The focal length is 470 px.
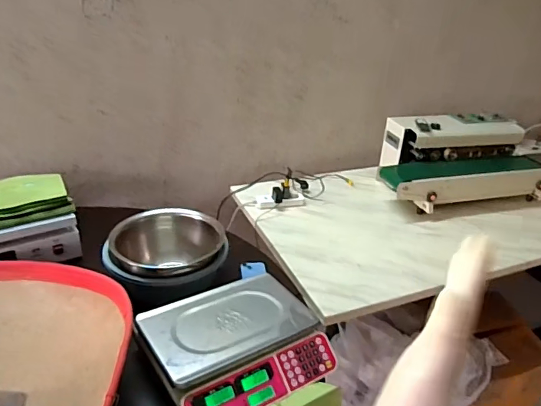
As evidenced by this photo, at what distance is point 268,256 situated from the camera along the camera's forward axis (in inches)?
56.88

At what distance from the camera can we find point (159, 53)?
1.571 m

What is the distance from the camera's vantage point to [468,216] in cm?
175.3

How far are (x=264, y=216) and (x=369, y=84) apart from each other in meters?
0.759

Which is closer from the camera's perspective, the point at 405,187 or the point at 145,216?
the point at 145,216

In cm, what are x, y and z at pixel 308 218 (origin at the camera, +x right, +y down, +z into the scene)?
(13.4, 5.6, 163.0)

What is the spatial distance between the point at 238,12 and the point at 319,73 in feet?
1.297

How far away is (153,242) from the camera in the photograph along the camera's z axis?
48.42 inches

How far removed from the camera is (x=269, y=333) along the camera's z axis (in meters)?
0.987

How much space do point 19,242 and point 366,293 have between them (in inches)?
36.62

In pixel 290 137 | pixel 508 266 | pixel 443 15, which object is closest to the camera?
pixel 508 266

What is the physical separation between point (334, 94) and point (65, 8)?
3.262ft

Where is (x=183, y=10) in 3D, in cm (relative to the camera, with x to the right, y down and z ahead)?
(-27.9, -61.8, 153.8)

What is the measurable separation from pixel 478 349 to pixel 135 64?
4.636 ft

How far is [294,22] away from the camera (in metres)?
1.680

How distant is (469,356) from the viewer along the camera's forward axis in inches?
54.76

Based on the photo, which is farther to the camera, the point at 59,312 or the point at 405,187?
the point at 405,187

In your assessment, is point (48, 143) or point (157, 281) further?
point (48, 143)

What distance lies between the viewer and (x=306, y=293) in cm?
128.0

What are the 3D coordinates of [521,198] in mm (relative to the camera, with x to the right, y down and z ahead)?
(997, -17, 1801)

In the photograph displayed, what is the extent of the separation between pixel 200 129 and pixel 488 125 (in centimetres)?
113.0

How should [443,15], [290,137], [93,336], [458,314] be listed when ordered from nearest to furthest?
1. [458,314]
2. [93,336]
3. [290,137]
4. [443,15]

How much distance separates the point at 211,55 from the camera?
1642 mm
